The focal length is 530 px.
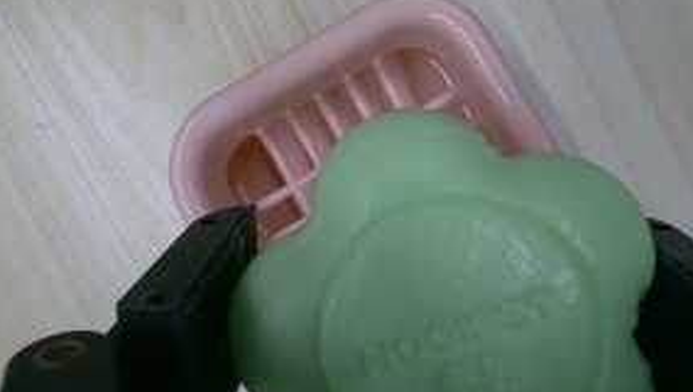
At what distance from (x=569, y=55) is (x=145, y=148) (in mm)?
129

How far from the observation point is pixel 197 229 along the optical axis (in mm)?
88

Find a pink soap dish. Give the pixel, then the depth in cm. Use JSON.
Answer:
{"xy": [346, 101], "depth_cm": 14.1}

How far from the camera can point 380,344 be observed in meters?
0.069

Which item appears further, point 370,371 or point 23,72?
point 23,72

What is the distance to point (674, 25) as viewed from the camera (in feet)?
0.479

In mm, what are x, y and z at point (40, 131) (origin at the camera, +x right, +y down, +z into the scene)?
(-95, -20, 170)

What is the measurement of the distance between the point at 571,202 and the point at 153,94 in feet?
0.440

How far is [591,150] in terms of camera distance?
0.149 metres

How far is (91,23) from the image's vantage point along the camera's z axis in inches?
6.61

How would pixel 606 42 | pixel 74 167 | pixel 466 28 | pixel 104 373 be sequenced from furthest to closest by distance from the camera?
pixel 74 167 → pixel 606 42 → pixel 466 28 → pixel 104 373

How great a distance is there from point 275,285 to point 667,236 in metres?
0.060

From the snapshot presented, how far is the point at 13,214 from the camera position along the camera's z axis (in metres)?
0.171

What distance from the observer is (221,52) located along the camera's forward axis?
0.163 metres

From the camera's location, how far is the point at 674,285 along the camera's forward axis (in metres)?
0.072

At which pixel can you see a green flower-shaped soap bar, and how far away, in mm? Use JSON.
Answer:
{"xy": [456, 312], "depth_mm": 67}

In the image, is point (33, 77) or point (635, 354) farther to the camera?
point (33, 77)

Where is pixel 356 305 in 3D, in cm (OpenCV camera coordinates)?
(0.1, 1.4, 6.9)

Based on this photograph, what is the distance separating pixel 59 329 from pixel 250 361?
0.122m
